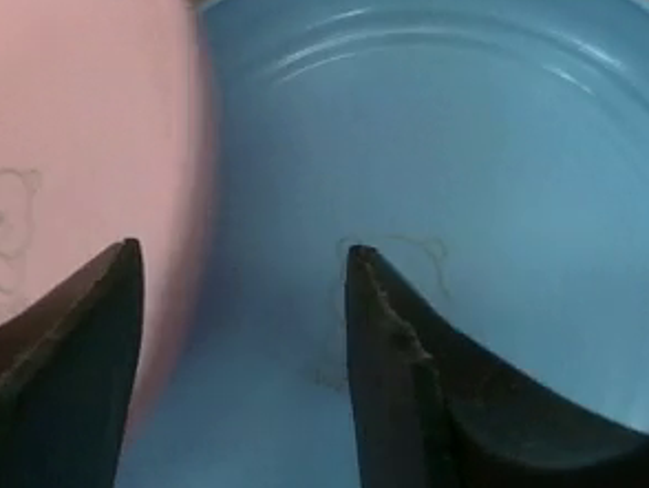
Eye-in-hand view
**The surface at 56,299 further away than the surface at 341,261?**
no

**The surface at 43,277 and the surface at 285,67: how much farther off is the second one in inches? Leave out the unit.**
1.8

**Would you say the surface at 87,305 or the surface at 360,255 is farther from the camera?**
surface at 360,255

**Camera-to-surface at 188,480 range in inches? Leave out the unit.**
9.0

